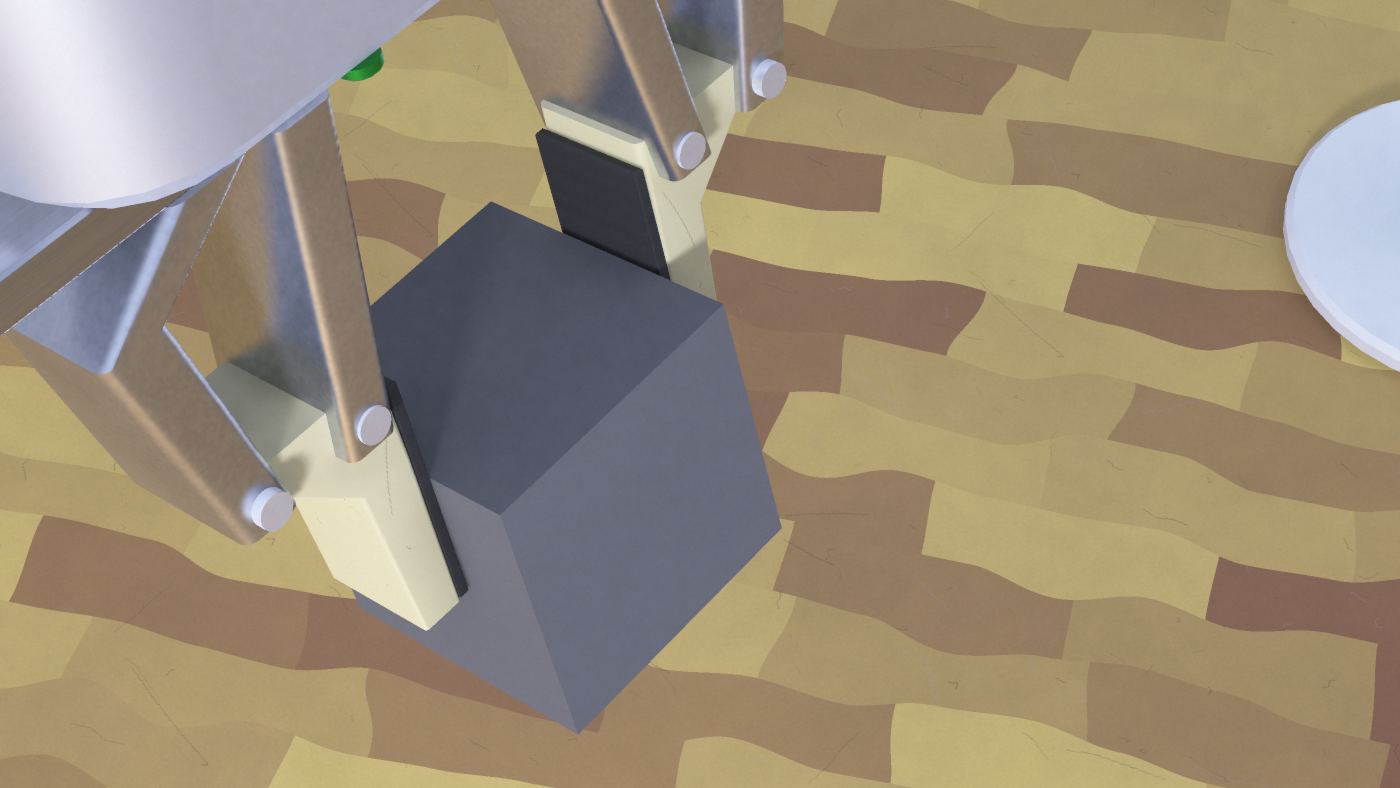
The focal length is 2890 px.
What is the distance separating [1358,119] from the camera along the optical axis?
854 mm

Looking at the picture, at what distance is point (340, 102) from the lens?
0.871 m

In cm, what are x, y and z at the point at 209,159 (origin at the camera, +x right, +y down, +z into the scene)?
(-4.6, -2.2, 26.8)

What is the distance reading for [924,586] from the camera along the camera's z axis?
2.485 ft

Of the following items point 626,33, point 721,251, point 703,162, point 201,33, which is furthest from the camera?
point 721,251

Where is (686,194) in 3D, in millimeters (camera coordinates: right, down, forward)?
(-2, -24, 346)

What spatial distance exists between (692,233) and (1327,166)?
0.528 m

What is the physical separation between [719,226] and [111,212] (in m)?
0.566

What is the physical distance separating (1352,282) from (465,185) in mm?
257

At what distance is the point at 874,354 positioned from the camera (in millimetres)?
808

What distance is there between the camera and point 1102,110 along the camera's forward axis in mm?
868

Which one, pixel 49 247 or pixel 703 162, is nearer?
pixel 49 247

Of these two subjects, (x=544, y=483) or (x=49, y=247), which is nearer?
(x=49, y=247)

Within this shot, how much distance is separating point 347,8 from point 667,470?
8.8 centimetres

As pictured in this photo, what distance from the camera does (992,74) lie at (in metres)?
0.878

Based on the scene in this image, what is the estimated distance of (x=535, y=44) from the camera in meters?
0.337

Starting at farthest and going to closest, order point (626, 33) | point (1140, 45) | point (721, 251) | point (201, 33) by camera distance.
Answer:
point (1140, 45)
point (721, 251)
point (626, 33)
point (201, 33)

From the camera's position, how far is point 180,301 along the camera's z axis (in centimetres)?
82.0

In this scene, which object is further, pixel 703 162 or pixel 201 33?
pixel 703 162

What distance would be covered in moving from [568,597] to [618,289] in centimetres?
3.8

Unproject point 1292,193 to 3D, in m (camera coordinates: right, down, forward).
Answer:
(0.171, -0.058, 0.836)

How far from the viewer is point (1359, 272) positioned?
816 mm

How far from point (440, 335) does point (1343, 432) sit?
1.607 feet
